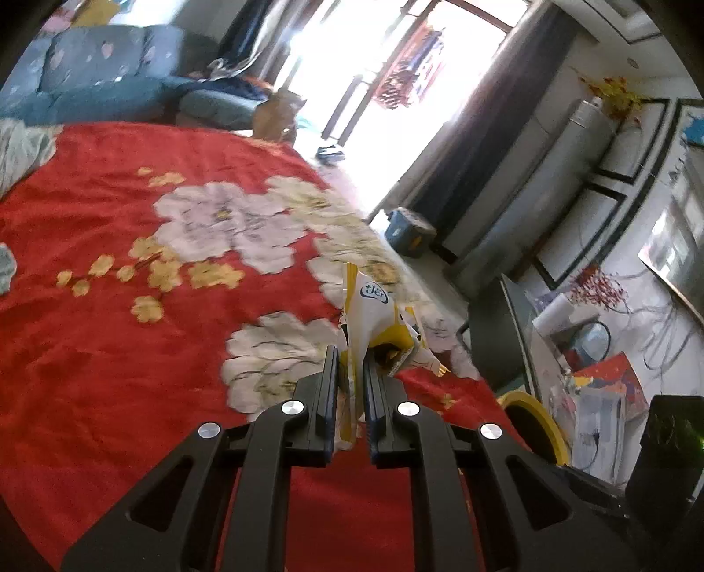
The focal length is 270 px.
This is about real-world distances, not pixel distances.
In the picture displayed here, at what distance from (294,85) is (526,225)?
7.712ft

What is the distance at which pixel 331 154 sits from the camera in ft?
3.642

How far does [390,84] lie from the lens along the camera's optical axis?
220.8 cm

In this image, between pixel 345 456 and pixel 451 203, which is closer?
pixel 345 456

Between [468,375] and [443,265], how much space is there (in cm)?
193.6

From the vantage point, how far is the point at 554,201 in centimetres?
137.8

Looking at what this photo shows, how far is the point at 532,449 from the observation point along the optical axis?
0.381m

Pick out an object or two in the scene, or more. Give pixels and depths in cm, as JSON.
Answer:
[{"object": "yellow wrapper", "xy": [373, 321], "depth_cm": 11.5}]

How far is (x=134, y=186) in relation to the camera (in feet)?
0.681

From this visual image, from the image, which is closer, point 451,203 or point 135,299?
point 135,299

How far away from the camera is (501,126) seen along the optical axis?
1.451 meters

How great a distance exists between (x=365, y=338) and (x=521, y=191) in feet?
6.273

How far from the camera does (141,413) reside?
98 mm

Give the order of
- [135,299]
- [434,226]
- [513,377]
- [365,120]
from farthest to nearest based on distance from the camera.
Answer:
[365,120] > [434,226] > [513,377] > [135,299]

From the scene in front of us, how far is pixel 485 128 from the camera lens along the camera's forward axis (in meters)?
1.484

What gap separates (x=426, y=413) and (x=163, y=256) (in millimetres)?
208

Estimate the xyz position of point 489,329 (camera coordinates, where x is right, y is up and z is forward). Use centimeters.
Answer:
(62.1, -18.1, 108.5)

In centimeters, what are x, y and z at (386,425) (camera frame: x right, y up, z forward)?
(1.1, -4.1, 7.3)
